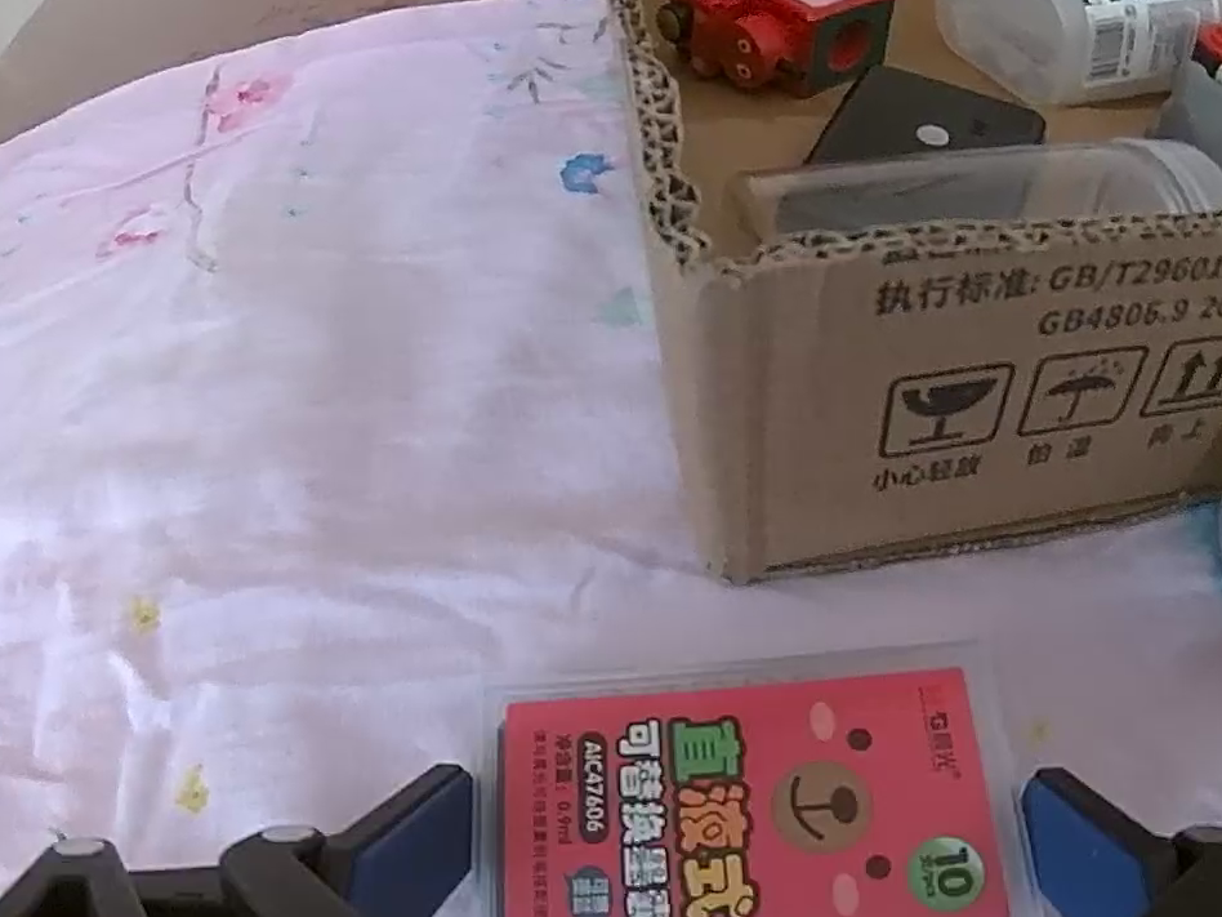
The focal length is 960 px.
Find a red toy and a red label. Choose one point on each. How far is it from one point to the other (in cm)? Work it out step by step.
Red toy: pixel (759, 16), depth ≈ 22.9 cm
Red label: pixel (695, 824), depth ≈ 14.1 cm
Gap in the image plane ≈ 18.5 cm
Depth gap = 22.9 - 14.1 = 8.8 cm
Straight-line distance = √(gap in the image plane² + depth gap²) = √(18.5² + 8.8²) = 20.5 cm
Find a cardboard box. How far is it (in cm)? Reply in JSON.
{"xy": [881, 394], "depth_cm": 13.8}
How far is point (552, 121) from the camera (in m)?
0.26
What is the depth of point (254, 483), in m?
0.18
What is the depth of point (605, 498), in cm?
18.7
